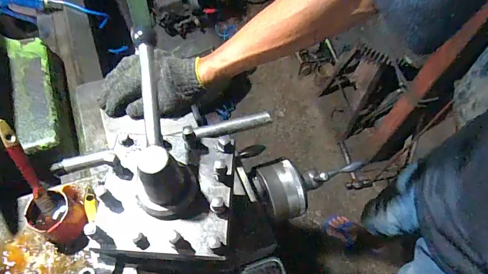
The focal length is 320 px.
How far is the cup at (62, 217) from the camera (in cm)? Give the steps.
Edge pixels: (24, 217), (87, 217)
Actual span ≈ 9.1 cm
Apparent span = 87 - 24 = 63 px
Depth = focal length * actual span / apparent span = 320 * 9.1 / 63 = 46.2 cm
